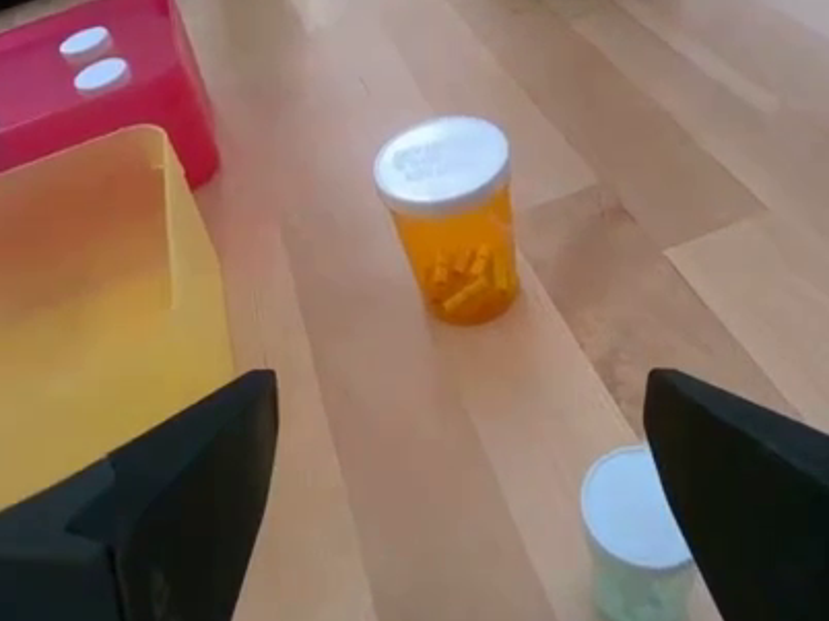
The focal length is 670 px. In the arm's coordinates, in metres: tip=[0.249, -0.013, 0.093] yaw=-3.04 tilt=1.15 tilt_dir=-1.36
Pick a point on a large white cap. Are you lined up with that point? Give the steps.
Large white cap: pixel (85, 46)
Spot straight below the gripper: (536, 604)
Error right in the picture ≈ -0.193 m
Error up in the picture ≈ 0.267 m
Picture right, in the arm's axes = (cos(yaw), sin(yaw)) = (cos(-3.04), sin(-3.04)) = (-0.995, -0.101)
Picture up, in the arm's axes = (-sin(yaw), cos(yaw)) = (0.101, -0.995)
Move = error right × picture right + error up × picture up = -0.193 × (-0.995, -0.101) + 0.267 × (0.101, -0.995) = (0.219, -0.246) m
Target = tip + move = (0.249, -0.013) + (0.219, -0.246) = (0.468, -0.259) m
Distance to move = √(0.219² + (-0.246)²) = 0.329 m
Lined up (within 0.02 m)? 0.329 ≥ 0.02, so no
